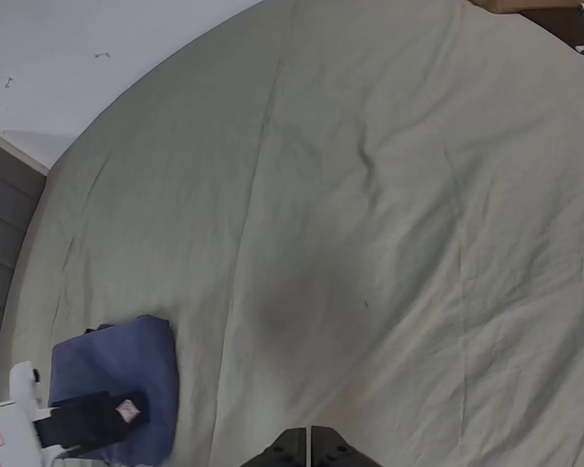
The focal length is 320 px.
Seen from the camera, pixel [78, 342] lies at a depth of 336 mm.
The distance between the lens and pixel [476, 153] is 281 mm.
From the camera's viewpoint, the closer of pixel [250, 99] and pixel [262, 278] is pixel [262, 278].
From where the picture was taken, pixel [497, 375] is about 183 mm away.
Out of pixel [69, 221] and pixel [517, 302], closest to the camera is pixel [517, 302].
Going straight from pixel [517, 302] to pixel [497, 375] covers 59 mm.
